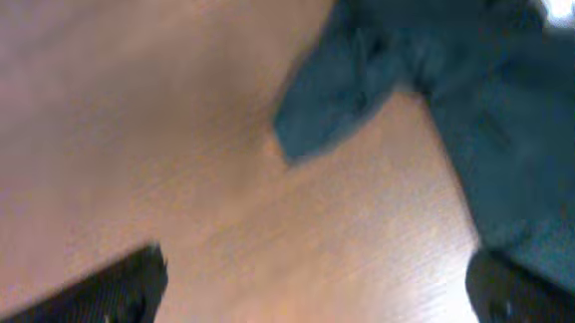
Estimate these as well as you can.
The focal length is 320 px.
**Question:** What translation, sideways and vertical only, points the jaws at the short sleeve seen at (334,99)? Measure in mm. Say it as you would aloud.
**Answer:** right by twelve millimetres, up by four millimetres

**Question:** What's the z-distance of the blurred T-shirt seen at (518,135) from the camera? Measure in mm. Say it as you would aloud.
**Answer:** two hundred eighteen millimetres

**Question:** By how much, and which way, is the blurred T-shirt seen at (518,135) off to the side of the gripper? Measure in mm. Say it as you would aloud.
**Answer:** right by one hundred thirty-seven millimetres

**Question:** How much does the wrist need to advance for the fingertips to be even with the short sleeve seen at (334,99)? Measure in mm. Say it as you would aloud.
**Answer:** one hundred forty-seven millimetres

